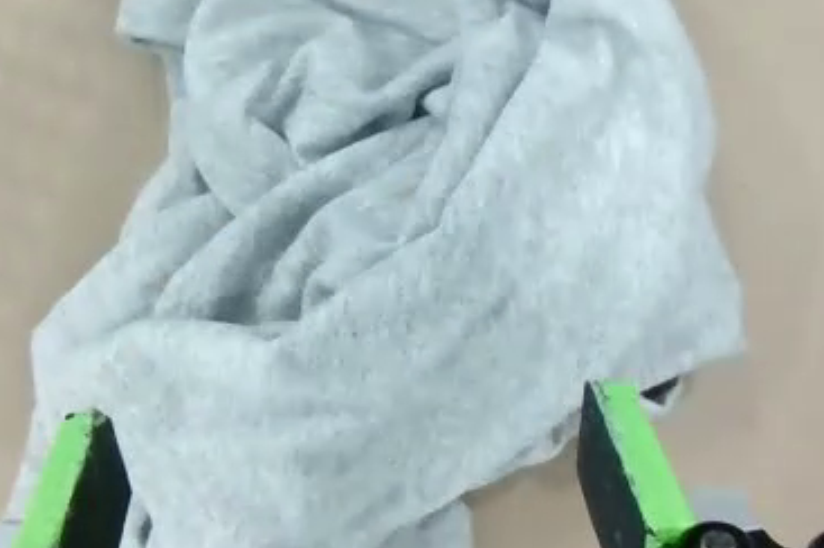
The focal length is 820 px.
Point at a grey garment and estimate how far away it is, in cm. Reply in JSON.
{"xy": [389, 326], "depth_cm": 17.4}
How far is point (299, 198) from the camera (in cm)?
21.7
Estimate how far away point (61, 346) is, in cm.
24.0
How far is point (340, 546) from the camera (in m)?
0.202
